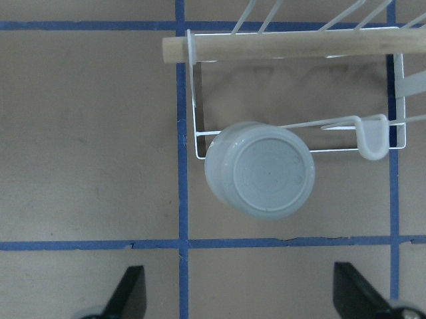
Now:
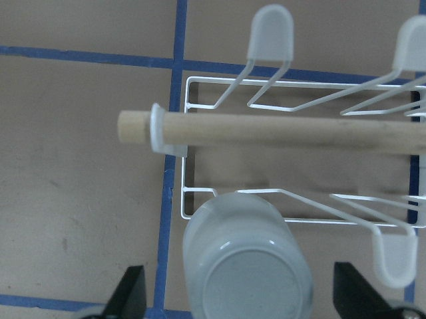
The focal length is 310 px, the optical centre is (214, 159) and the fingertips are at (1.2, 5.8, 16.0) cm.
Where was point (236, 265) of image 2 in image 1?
[255, 151]
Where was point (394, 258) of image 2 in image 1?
[372, 137]
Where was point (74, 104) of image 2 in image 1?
[92, 69]
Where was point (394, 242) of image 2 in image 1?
[371, 126]
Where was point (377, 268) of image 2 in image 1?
[360, 146]
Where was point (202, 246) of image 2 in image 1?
[227, 144]
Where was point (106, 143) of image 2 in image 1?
[124, 99]
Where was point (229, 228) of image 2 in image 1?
[247, 129]
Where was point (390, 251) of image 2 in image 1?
[369, 133]
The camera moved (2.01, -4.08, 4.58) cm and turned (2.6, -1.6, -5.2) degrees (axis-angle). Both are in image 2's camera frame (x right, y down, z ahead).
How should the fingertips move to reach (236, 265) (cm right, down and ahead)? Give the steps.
Match in image 1: (255, 151)
Lens distortion: small
With the camera's turn undone = (255, 151) rotated by (-2.6, 1.6, 5.2) degrees = (264, 169)
Parallax in y = 169 - 265 = -96 px
Pixels from centre = 169 - 159 = 10 px
Depth = (focal length × move down - pixels from centre × move ahead) / parallax = (310 × (-4.08) - 10 × 4.58) / (-96) = (-1264.8 - 45.8) / (-96) = -1310.6 / (-96) = 13.7 cm
Right of the camera = (x - centre x) × depth / focal length = (236 - 214) × 13.7 / 310 = 1.0 cm
Down from the camera = (y - centre y) × depth / focal length = (265 - 159) × 13.7 / 310 = 4.7 cm
From the fingertips = (right, down, depth) - fingertips = (1.0, 4.7, 13.7) - (1.2, 5.8, 16.0) = (-0.2, -1.1, -2.3) cm
Between the fingers? maybe
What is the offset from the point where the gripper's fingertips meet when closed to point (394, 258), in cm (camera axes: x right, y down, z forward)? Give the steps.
Match in image 1: (372, 137)
Lens distortion: small
With the camera's turn undone = (372, 137) rotated by (-2.6, 1.6, 5.2) degrees = (384, 166)
Parallax in y = 166 - 258 = -92 px
Pixels from centre = 166 - 159 = 7 px
Depth = (focal length × move down - pixels from centre × move ahead) / parallax = (310 × (-4.08) - 7 × 4.58) / (-92) = (-1264.8 - 32.06) / (-92) = -1296.86 / (-92) = 14.1 cm
Right of the camera = (x - centre x) × depth / focal length = (394 - 214) × 14.1 / 310 = 8.2 cm
Down from the camera = (y - centre y) × depth / focal length = (258 - 159) × 14.1 / 310 = 4.5 cm
From the fingertips = (right, down, depth) - fingertips = (8.2, 4.5, 14.1) - (1.2, 5.8, 16.0) = (7.0, -1.3, -1.9) cm
Between the fingers? no
